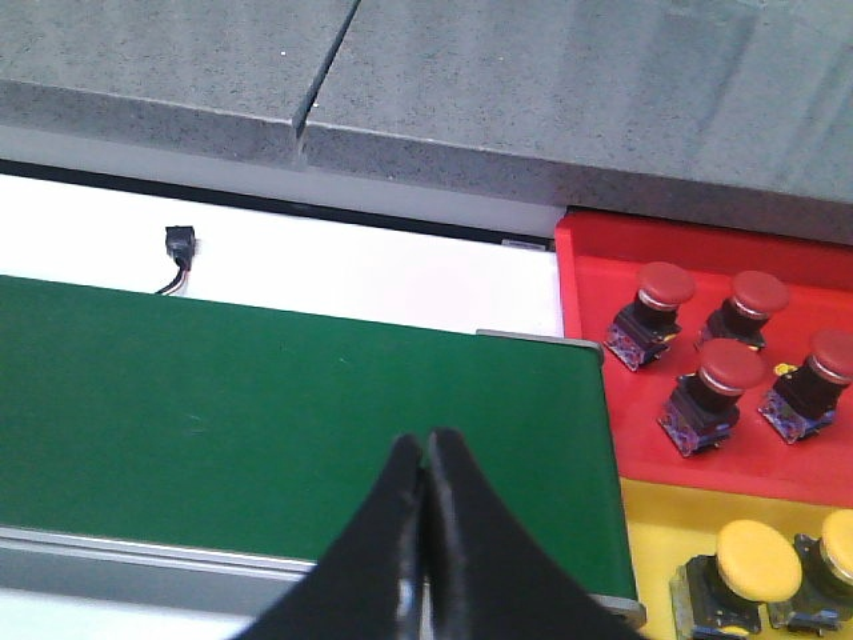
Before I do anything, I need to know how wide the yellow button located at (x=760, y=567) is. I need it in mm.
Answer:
37
